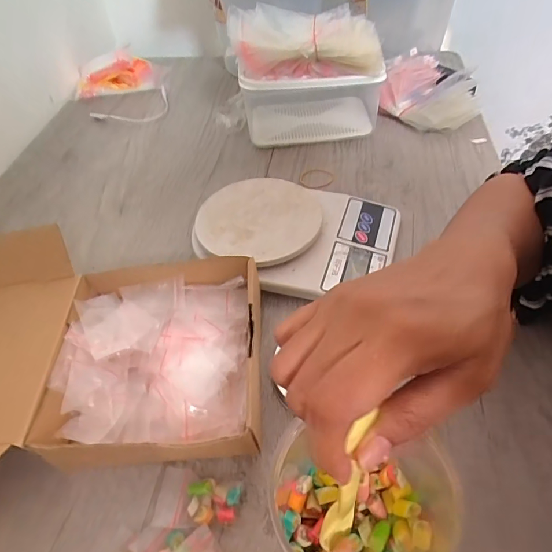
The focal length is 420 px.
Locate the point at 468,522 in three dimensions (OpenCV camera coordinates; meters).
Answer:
(0.131, 0.168, 0.281)

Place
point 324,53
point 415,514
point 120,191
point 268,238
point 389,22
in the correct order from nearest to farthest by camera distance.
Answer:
point 415,514 < point 268,238 < point 324,53 < point 120,191 < point 389,22

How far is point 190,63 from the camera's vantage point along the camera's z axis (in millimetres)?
779

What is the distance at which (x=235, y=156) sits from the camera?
59.2 cm

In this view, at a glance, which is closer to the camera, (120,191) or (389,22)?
(120,191)

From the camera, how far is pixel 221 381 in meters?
0.34

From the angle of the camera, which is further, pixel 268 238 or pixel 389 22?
pixel 389 22

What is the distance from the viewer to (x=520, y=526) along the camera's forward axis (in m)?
0.28

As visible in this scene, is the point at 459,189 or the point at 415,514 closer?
the point at 415,514

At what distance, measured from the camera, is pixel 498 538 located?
0.27 meters

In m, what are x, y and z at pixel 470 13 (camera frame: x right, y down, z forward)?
(0.346, -0.466, 0.739)

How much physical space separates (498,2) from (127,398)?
2.881 feet

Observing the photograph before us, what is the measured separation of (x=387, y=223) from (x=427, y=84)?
29.4 centimetres

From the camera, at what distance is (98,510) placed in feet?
1.00

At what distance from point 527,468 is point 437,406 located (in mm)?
197

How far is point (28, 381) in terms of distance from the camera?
1.060ft

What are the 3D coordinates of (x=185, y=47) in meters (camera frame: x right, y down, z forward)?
(-0.183, -0.465, 0.857)

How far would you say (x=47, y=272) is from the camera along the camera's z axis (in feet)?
1.26

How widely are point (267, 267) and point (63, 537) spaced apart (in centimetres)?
26.4

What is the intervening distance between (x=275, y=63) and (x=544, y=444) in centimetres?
47.3

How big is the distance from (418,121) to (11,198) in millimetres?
555

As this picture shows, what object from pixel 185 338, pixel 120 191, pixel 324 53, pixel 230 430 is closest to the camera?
pixel 230 430

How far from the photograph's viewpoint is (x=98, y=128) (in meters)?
0.65
